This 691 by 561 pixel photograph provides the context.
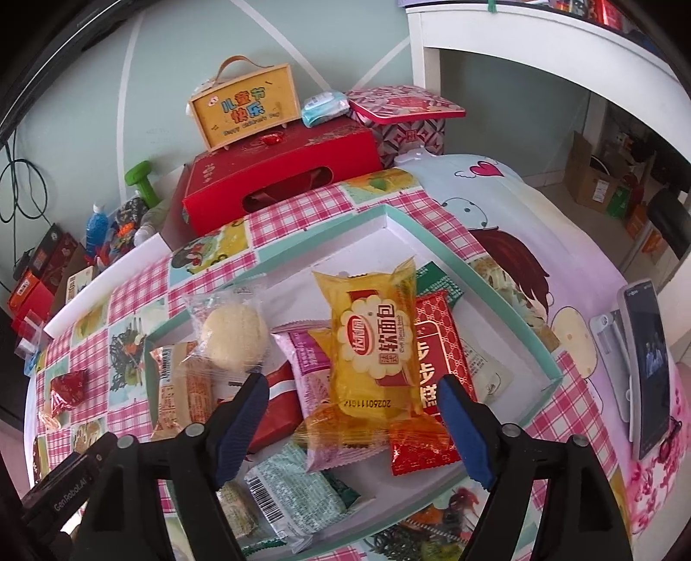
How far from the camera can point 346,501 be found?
0.422 ft

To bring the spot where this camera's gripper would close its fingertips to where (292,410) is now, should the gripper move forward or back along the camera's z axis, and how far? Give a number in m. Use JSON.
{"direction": "forward", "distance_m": 0.034}

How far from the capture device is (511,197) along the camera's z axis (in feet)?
0.921

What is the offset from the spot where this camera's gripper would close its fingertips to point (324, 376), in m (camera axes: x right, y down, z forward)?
(-0.017, 0.007, 0.027)

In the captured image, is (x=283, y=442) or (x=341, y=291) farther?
(x=283, y=442)

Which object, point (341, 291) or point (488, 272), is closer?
point (341, 291)

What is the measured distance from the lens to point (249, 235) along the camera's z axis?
29.5 centimetres

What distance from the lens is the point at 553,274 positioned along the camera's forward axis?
21.0 cm

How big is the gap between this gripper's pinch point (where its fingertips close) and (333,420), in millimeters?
33

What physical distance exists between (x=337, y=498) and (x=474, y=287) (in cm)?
18.3

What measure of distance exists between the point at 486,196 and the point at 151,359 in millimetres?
424

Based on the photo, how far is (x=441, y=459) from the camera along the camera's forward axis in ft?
0.435

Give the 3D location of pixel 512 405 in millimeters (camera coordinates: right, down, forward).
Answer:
(119, 74, 158)

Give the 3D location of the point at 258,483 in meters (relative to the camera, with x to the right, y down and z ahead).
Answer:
(-0.059, 0.115, 0.135)

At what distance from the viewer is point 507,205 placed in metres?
0.272

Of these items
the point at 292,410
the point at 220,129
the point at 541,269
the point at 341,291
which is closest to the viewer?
the point at 341,291

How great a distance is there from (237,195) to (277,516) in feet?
1.350

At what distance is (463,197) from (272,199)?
0.284 m

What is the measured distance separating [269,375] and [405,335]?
106 millimetres

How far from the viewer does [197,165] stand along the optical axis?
0.423 m

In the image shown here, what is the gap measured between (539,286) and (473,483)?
182 mm

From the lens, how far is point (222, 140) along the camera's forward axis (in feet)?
1.344

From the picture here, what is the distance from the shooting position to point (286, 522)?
118 millimetres

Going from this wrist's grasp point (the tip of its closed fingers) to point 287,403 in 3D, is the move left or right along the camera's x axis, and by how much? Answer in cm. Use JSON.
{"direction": "left", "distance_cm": 4.3}

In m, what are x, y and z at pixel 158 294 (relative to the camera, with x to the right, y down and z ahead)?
(-0.241, -0.013, 0.271)

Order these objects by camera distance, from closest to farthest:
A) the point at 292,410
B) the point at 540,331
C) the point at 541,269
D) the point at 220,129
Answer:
the point at 292,410, the point at 540,331, the point at 541,269, the point at 220,129

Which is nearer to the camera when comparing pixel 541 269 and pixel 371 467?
pixel 371 467
